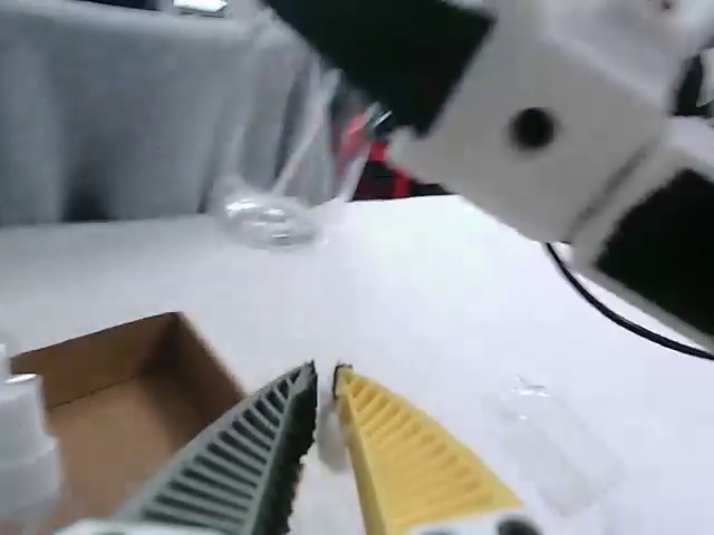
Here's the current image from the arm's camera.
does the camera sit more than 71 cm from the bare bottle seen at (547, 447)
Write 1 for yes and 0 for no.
0
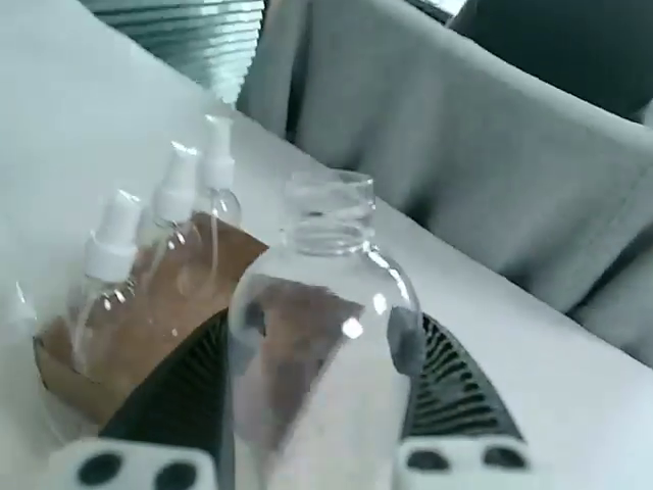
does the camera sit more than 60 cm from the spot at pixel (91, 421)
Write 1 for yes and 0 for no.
0
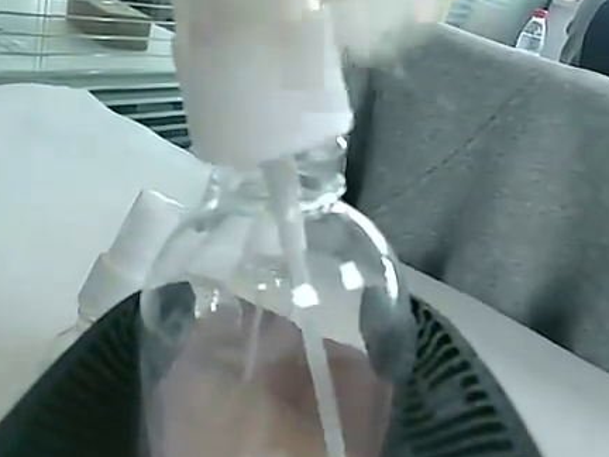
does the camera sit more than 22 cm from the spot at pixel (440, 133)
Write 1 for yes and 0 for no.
1
